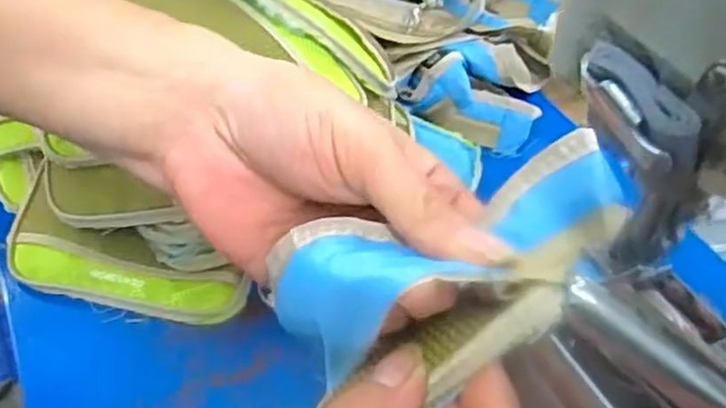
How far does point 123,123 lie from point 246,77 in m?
0.051

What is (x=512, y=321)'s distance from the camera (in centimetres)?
21.2

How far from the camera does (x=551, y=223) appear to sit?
9.04 inches

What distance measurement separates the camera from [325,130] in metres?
0.226

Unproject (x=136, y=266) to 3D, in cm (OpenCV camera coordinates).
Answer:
(-17.7, 4.9, 51.5)

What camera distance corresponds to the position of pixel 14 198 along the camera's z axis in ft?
1.846

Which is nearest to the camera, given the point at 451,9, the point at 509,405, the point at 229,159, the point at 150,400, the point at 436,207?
the point at 509,405

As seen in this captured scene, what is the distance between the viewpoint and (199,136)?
24.9 cm

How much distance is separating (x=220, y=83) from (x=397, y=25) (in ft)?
1.485

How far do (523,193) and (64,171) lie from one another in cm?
38.4

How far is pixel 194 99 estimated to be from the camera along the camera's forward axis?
250mm

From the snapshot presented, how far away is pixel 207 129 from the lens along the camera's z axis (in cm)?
24.8

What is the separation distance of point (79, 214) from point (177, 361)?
0.132 metres

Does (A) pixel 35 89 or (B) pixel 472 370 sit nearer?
(B) pixel 472 370

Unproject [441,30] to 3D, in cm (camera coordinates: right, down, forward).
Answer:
(7.7, -17.2, 68.7)

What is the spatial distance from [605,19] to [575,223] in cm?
8.4

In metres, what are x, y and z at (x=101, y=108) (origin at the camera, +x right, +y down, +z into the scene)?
(-0.101, -0.037, 0.258)

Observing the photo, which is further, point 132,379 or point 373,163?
point 132,379

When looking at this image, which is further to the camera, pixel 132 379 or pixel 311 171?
pixel 132 379

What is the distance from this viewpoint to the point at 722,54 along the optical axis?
13.5 centimetres

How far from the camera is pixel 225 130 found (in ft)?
0.806

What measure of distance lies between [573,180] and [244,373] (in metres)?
0.318

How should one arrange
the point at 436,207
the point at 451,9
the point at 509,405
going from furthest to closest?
the point at 451,9 → the point at 436,207 → the point at 509,405
